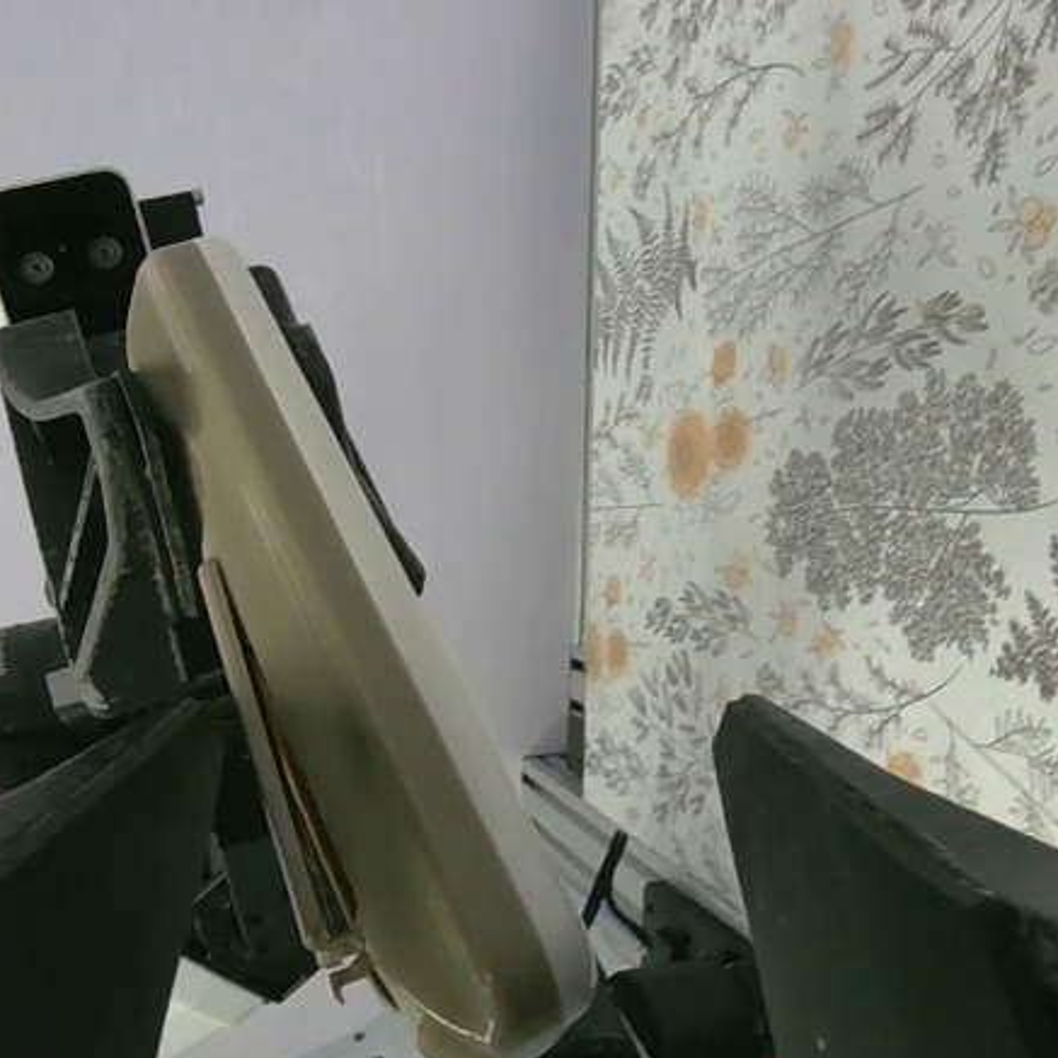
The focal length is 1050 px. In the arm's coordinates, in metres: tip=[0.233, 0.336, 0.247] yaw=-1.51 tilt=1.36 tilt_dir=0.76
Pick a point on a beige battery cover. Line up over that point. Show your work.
Beige battery cover: at (466, 926)
Spot straight below the gripper: (466, 721)
Offset right in the image ≈ 0.035 m
Offset up in the image ≈ -0.016 m
Image right, in the arm's axes = (cos(yaw), sin(yaw)) = (cos(-1.51), sin(-1.51)) = (0.061, -0.998)
Image up, in the arm's axes = (-sin(yaw), cos(yaw)) = (0.998, 0.061)
Move = offset right × image right + offset up × image up = 0.035 × (0.061, -0.998) + (-0.016) × (0.998, 0.061) = (-0.014, -0.036) m
New position = tip + move = (0.233, 0.336) + (-0.014, -0.036) = (0.219, 0.300) m
Length of the move = √((-0.014)² + (-0.036)²) = 0.039 m
Lined up to begin with (within 0.02 m)? 0.039 ≥ 0.02, so no
